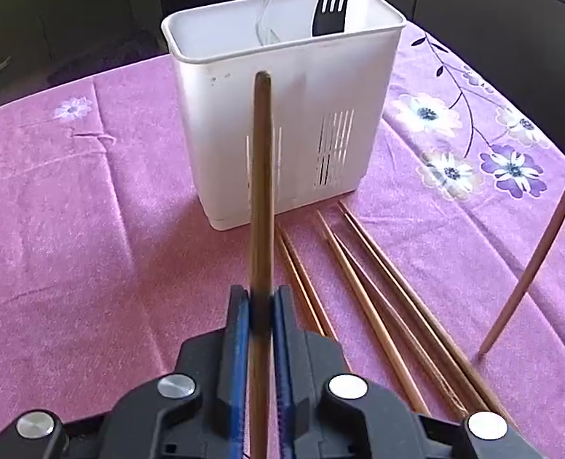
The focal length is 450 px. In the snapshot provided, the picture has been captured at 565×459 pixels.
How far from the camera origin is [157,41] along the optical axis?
5.662 feet

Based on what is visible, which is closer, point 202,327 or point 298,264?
point 202,327

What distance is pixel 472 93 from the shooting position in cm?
47.0

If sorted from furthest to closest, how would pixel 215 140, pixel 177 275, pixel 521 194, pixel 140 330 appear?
pixel 521 194, pixel 177 275, pixel 140 330, pixel 215 140

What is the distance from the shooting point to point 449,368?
28.1 centimetres

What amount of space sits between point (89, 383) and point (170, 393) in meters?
0.23

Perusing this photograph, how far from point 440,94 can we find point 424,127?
70mm

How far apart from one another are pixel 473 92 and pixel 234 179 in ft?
1.09

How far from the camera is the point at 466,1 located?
0.72 meters

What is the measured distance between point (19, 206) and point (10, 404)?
0.18 m

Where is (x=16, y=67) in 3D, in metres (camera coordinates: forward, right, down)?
(1.467, -1.055, -0.627)

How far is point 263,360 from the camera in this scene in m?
0.13

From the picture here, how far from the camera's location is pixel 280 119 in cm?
27.0

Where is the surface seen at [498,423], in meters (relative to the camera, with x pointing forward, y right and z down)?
(0.070, 0.040, 0.036)

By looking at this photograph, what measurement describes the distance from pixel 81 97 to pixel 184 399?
0.45 meters

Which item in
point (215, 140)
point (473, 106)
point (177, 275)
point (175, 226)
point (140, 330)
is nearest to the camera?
point (215, 140)

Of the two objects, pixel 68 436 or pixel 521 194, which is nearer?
pixel 68 436

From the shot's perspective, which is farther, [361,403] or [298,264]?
[298,264]

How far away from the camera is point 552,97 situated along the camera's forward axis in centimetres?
71.3

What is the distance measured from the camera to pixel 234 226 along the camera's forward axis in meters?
0.34

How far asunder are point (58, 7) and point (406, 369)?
1.78m

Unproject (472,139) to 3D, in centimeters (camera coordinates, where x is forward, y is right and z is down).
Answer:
(42.2, 19.4, -8.8)

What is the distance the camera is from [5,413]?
24.5cm
